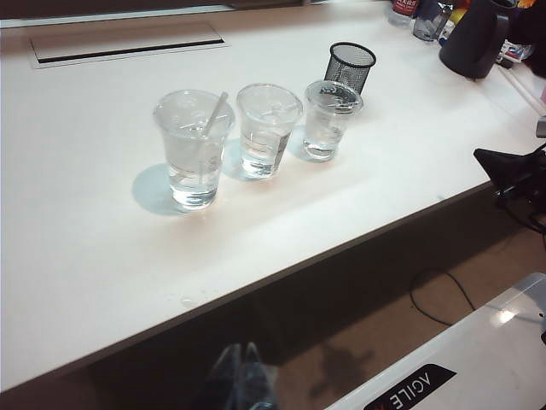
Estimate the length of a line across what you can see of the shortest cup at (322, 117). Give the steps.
Physical size ≈ 12.4 cm
Endpoints: (304, 149), (342, 84)
Size in the image = √((342 - 304)² + (149 - 84)²) = 75 px
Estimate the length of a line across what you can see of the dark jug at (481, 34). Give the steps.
Physical size ≈ 12.0 cm
Endpoints: (458, 23), (502, 45)
Size in the image = √((502 - 458)² + (45 - 23)²) = 49 px
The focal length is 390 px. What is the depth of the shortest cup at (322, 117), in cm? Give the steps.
Depth = focal length × physical size / size in the image = 390 × 12.4 / 75 = 64.5 cm
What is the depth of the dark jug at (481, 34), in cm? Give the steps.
Depth = focal length × physical size / size in the image = 390 × 12.0 / 49 = 95.5 cm
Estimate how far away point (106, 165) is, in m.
0.590
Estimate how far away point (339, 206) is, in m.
0.625
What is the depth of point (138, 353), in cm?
105.4
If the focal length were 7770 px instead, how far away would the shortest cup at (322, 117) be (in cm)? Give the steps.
Depth = focal length × physical size / size in the image = 7770 × 12.4 / 75 = 1284.6 cm
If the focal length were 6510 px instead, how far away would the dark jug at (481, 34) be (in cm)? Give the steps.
Depth = focal length × physical size / size in the image = 6510 × 12.0 / 49 = 1594.3 cm
